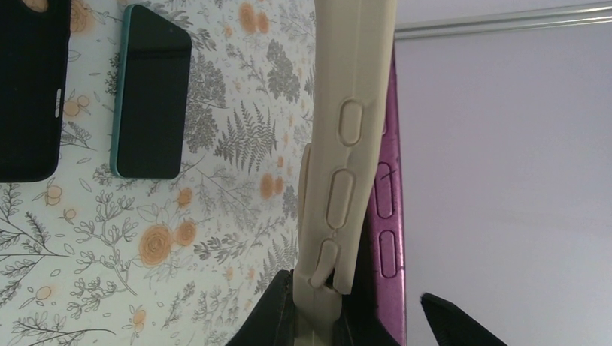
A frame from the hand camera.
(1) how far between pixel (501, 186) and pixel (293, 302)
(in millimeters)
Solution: 752mm
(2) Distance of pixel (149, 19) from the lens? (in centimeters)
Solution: 27.8cm
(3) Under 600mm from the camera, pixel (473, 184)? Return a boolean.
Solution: False
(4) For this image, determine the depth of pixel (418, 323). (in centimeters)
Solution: 75.6cm
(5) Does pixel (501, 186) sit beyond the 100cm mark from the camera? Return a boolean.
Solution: False
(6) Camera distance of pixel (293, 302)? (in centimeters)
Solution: 7.5cm
